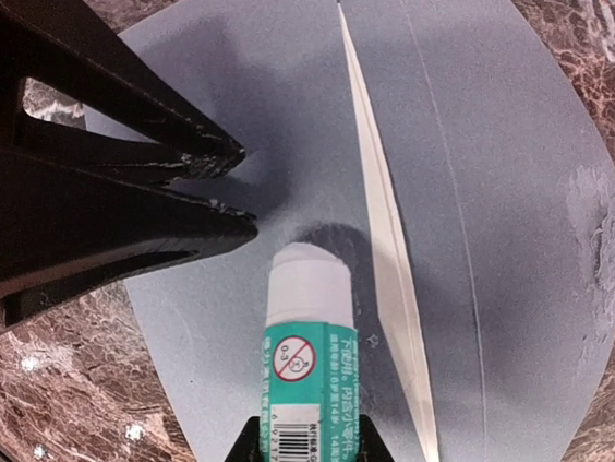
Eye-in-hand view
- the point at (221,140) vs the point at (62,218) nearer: The point at (62,218).
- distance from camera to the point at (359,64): 9.4 cm.
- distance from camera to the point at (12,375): 14.9 cm.
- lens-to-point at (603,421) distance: 9.6 cm.
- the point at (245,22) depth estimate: 9.8 cm.
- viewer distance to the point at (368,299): 10.3 cm.
